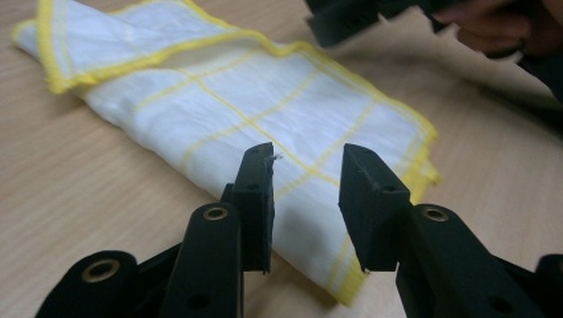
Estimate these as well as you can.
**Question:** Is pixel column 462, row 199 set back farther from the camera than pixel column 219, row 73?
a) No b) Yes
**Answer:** a)

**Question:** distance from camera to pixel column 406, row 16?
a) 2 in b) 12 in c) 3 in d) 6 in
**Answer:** b)

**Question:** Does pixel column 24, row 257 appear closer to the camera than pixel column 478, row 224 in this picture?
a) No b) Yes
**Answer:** b)

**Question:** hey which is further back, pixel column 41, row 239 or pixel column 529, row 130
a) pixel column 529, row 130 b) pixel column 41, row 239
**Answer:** a)

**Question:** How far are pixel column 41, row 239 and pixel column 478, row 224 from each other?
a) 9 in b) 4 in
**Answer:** a)

